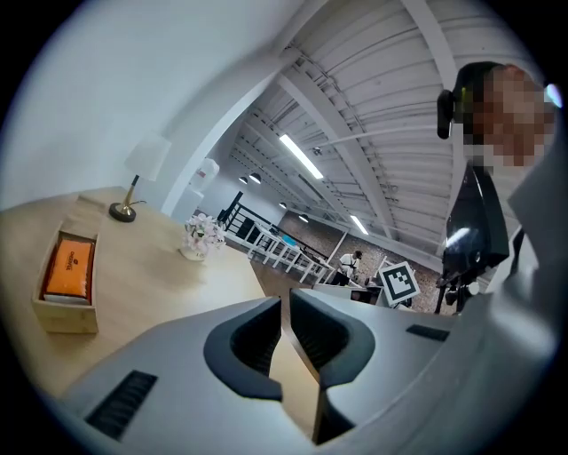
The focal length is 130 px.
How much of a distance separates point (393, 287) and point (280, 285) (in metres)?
2.690

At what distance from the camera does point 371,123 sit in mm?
1461

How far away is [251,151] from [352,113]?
12.436 ft

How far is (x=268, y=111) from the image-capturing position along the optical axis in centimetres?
237.0

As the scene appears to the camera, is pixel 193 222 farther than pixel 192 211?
No

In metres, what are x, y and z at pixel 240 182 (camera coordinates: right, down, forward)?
(-1.680, -1.542, 4.734)

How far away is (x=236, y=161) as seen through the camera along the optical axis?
4.468m

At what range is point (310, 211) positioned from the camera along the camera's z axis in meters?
4.994

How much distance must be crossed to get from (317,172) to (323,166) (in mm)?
930

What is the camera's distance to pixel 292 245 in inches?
141.64

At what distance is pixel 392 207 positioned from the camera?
9.361 ft

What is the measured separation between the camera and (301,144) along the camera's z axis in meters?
2.919

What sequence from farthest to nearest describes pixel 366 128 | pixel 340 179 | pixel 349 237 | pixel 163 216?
pixel 349 237 → pixel 340 179 → pixel 366 128 → pixel 163 216

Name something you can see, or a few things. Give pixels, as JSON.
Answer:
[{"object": "box", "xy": [64, 315]}, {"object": "pack", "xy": [67, 266]}]

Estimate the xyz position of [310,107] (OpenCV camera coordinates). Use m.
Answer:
(0.323, -1.566, 1.463)

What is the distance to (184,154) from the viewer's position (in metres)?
0.846

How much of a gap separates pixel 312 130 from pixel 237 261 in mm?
2676

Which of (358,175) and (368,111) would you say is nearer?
(368,111)
